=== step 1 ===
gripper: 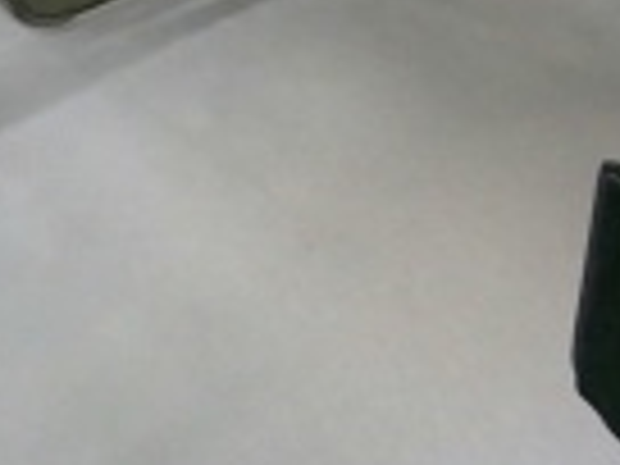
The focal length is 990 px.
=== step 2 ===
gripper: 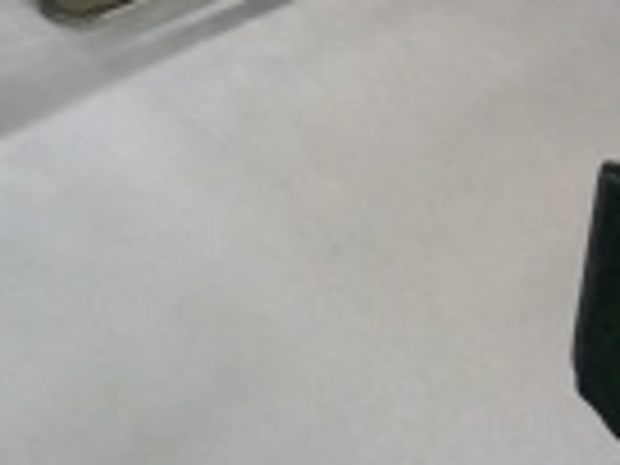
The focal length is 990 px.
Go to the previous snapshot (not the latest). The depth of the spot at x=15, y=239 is 22.0 centimeters.
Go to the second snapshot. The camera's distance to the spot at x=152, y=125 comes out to 25.6 centimeters.
